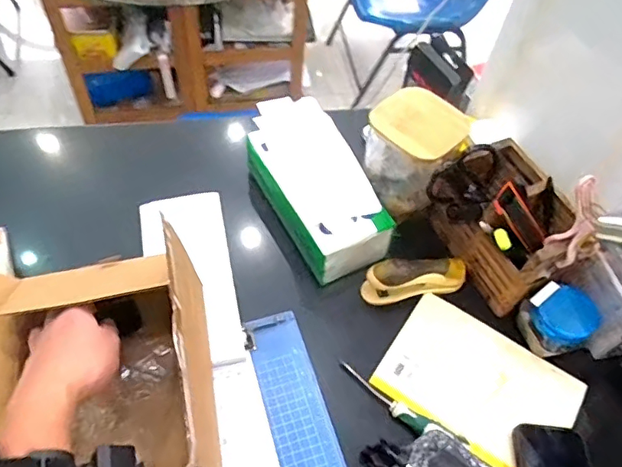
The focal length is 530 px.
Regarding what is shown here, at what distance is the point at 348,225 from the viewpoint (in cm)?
61.9

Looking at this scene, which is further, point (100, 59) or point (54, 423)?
point (100, 59)

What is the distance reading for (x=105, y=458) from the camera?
1.247 feet

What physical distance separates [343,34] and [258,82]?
575mm

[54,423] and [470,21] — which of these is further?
[470,21]

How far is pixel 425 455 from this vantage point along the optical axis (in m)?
0.50

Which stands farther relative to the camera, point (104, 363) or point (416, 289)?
point (416, 289)

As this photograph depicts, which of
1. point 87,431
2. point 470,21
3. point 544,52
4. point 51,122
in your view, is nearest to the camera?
point 87,431

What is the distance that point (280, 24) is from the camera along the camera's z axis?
185.7 centimetres

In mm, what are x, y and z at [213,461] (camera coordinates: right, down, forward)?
(-94, 219, 510)

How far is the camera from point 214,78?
198.1cm

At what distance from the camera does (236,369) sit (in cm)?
57.6

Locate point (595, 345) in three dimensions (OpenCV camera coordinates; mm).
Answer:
(326, 128, 609)

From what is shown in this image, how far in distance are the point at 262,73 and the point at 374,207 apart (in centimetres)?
146.4

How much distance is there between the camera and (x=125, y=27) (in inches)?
74.08

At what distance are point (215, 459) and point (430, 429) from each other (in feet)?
0.71

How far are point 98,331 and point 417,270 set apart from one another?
356 millimetres

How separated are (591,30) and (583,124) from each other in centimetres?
10.9

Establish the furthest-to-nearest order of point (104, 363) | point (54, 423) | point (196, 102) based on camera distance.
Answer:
point (196, 102) → point (104, 363) → point (54, 423)

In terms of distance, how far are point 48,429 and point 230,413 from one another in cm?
22.0

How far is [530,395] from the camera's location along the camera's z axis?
0.62m

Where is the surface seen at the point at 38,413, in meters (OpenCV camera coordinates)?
(-0.187, 0.123, 0.364)

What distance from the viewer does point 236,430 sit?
543 millimetres
